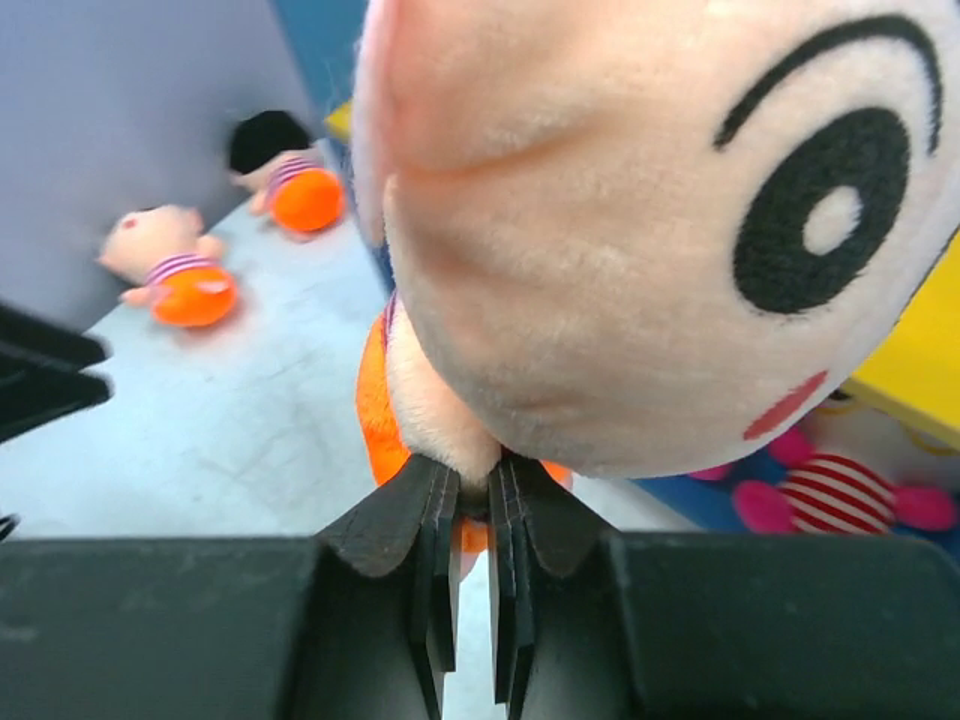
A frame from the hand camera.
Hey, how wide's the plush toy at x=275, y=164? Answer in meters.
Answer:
0.098 m
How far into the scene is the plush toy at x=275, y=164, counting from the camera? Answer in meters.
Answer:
0.716 m
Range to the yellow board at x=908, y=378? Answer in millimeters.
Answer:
262 mm
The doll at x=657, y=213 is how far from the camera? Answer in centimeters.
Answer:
7.5 cm
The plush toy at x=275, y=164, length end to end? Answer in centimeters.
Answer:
17.2 cm
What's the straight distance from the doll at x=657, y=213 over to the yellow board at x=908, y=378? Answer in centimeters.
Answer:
25.5 cm
